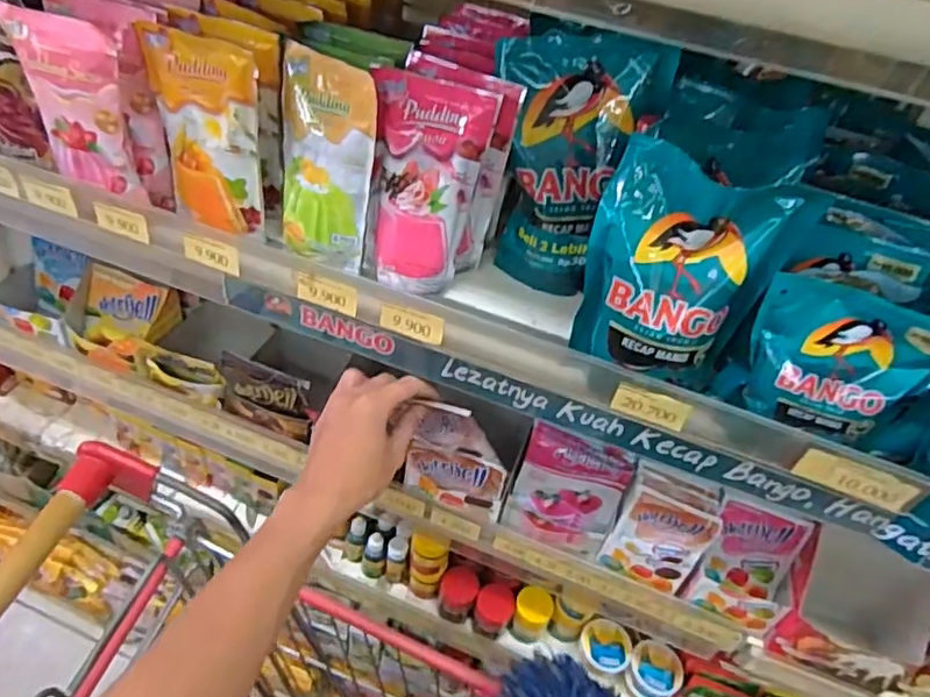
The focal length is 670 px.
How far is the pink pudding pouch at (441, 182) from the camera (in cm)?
51.8
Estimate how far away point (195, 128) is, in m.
0.509
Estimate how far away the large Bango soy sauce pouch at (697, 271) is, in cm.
43.2
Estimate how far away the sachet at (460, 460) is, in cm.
60.5
